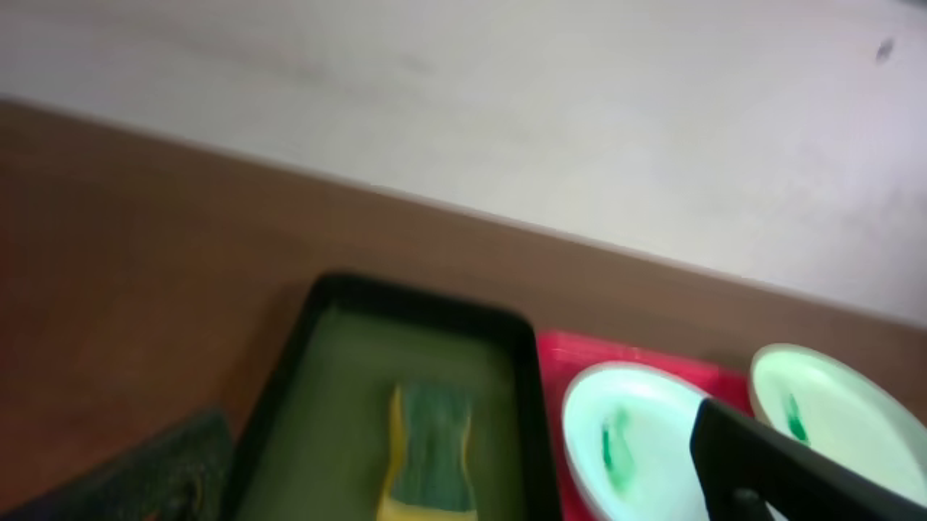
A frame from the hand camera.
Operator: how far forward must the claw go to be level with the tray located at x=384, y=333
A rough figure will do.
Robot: 10in
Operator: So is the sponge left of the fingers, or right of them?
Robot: Left
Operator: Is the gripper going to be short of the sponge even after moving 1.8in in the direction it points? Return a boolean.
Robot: True
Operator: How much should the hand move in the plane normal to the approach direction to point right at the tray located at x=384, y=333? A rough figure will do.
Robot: Left 3in and down 6in
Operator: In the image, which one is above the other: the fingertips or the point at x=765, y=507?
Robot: The fingertips
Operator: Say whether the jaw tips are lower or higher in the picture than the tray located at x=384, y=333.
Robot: Lower
